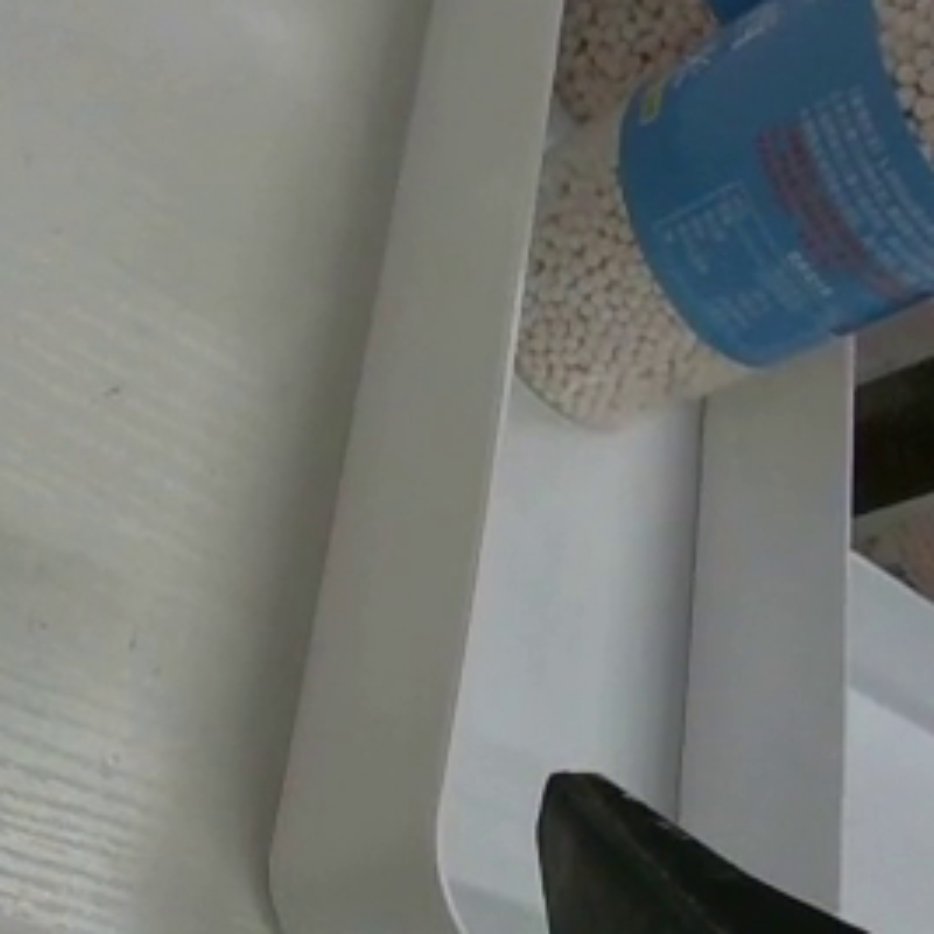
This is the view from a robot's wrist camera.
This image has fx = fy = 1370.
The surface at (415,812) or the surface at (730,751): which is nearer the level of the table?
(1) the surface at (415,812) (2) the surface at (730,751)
(2)
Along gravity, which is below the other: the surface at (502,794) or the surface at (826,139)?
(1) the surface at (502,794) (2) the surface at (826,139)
(1)
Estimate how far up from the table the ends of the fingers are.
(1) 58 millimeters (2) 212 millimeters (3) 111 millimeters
(1)
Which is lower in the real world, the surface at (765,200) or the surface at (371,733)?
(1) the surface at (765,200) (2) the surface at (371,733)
(2)
